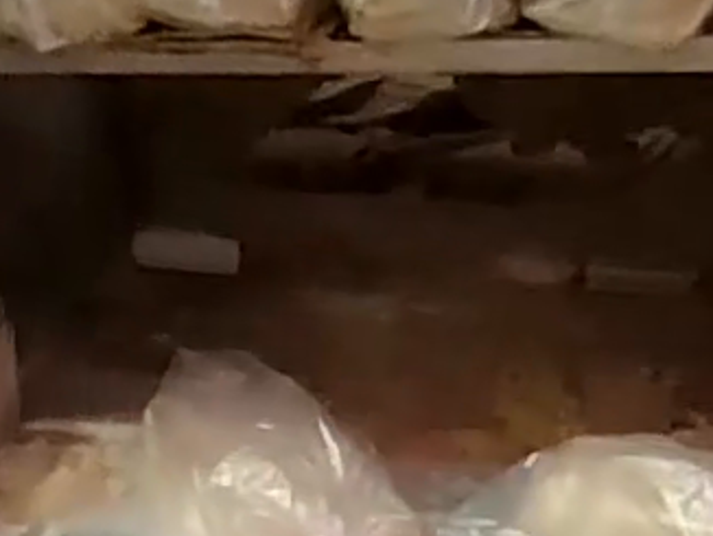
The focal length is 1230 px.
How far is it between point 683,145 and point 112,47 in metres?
0.67

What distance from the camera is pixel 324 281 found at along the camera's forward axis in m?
1.49

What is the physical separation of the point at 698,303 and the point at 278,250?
1.641ft

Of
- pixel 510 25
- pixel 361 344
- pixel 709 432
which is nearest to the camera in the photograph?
pixel 510 25

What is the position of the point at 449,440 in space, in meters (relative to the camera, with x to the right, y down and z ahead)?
(0.080, 0.150, 1.066)

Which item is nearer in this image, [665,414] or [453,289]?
[665,414]

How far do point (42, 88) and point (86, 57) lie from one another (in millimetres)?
588

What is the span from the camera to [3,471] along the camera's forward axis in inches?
41.89

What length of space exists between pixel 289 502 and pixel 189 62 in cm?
34.0

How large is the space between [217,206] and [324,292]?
0.605ft

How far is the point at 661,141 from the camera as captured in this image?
1365 millimetres

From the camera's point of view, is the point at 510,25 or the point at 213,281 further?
the point at 213,281

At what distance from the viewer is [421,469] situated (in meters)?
1.02

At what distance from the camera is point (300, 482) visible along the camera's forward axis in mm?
847

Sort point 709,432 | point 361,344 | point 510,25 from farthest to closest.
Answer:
point 361,344, point 709,432, point 510,25

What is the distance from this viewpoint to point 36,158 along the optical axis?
60.46 inches

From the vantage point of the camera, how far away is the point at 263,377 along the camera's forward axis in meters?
1.07

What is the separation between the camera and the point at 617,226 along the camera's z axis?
1.40 metres

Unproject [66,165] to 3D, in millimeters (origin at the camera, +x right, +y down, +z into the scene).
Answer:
(-363, -129, 1529)

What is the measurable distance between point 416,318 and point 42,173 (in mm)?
507

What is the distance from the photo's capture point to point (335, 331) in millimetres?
1442

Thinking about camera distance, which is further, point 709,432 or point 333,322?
point 333,322

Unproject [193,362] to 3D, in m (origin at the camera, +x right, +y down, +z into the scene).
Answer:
(-0.146, 0.084, 1.090)
